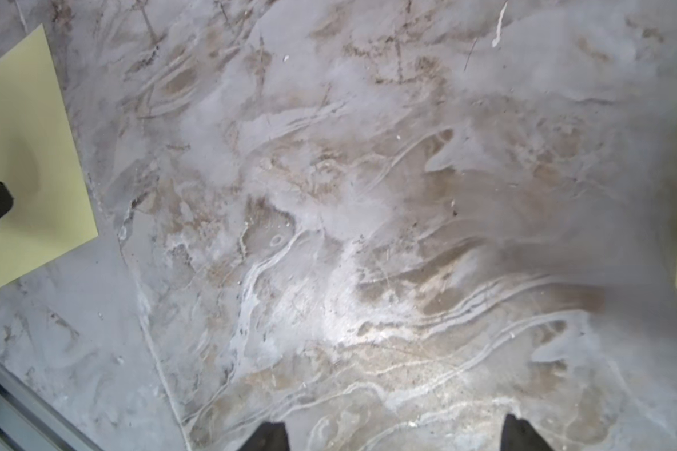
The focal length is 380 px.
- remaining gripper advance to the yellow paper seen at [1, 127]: 8.5 inches
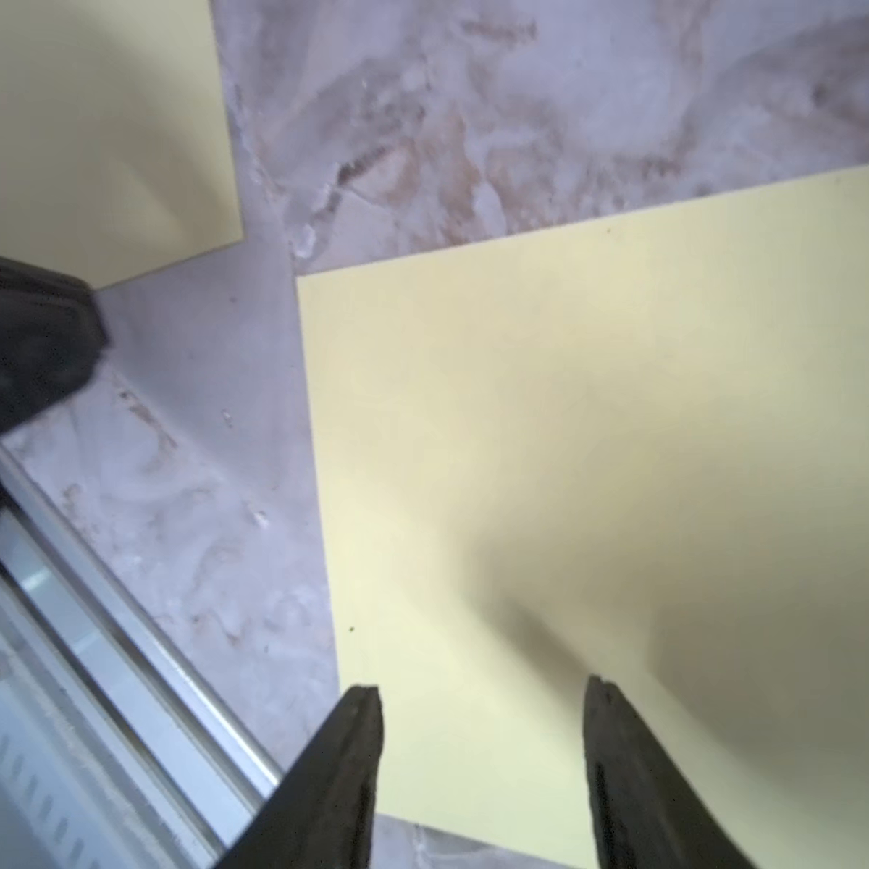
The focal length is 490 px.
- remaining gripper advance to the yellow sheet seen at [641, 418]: 1.3 inches
